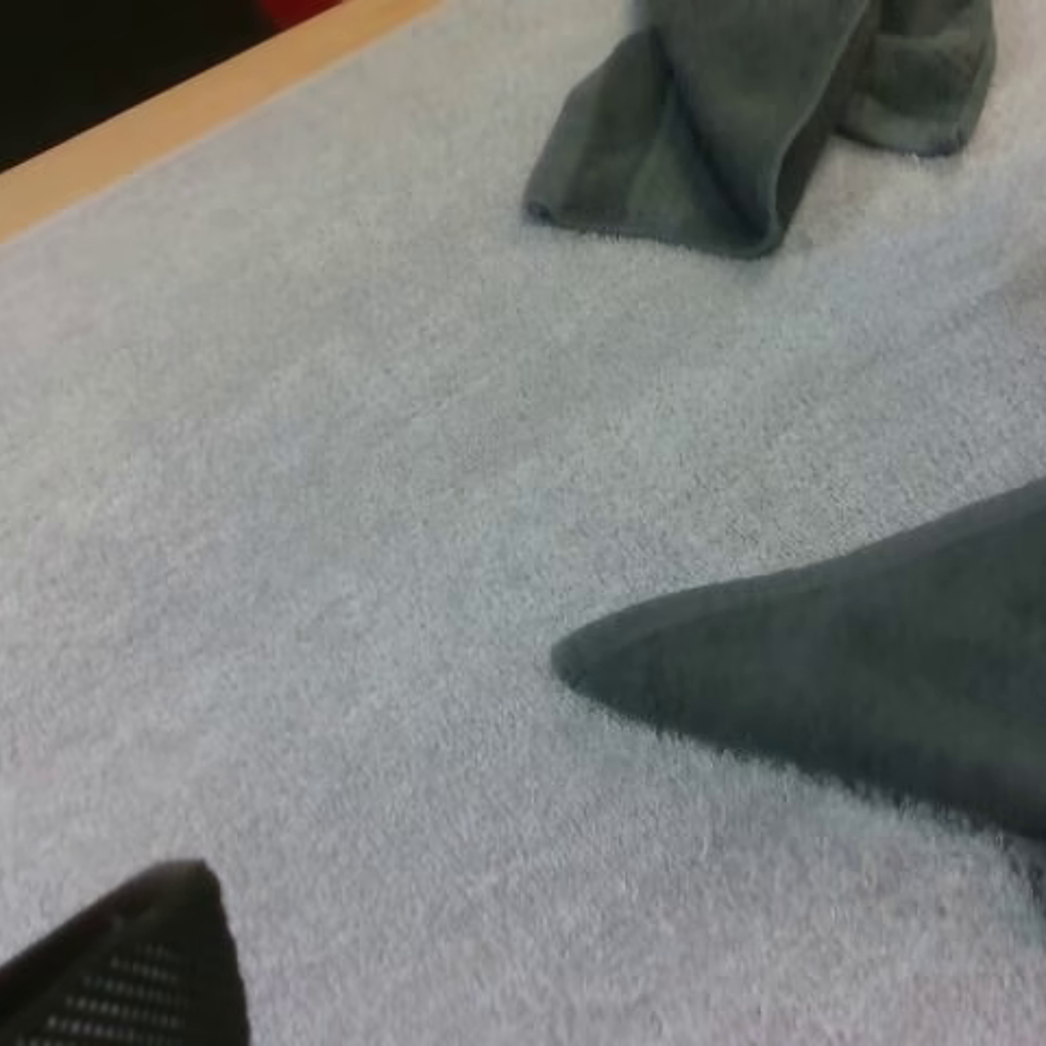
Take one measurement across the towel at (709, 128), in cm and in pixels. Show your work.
Physical size ≈ 17.5 cm
Opposite edges: (554, 128), (972, 128)
Size in pixels = 972 − 554 = 418 px
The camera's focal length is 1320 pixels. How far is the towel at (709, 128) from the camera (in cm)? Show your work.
Depth = focal length × physical size ÷ size in pixels = 1320 × 17.5 ÷ 418 = 55.3 cm
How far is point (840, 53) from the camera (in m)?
0.551
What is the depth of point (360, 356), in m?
0.502
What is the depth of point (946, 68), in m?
0.567
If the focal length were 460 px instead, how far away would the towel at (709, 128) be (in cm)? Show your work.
Depth = focal length × physical size ÷ size in pixels = 460 × 17.5 ÷ 418 = 19.3 cm
